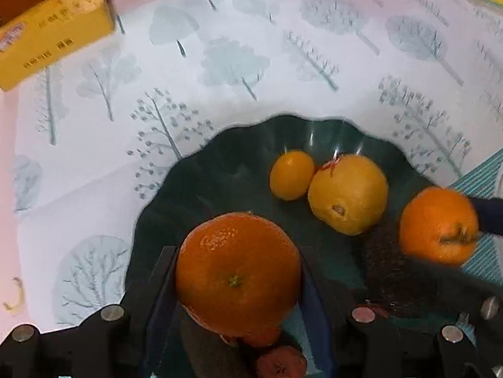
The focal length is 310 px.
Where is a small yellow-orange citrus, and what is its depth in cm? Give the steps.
Position in the image: (291, 175)
Edges: (280, 199), (302, 150)
Span in the image = √((302 − 280)² + (199 − 150)²) = 54 px
True span ≈ 3.8 cm
Depth = focal length × true span ÷ span in the image = 310 × 3.8 ÷ 54 = 21.8 cm
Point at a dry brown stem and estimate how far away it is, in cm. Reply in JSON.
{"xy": [458, 238], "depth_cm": 10.1}
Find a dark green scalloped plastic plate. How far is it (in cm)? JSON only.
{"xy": [184, 183], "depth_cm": 22.2}
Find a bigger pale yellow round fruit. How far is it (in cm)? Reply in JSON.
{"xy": [347, 193], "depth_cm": 18.2}
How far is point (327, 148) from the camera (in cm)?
23.2
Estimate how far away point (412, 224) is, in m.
0.12
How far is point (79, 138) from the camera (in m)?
0.28
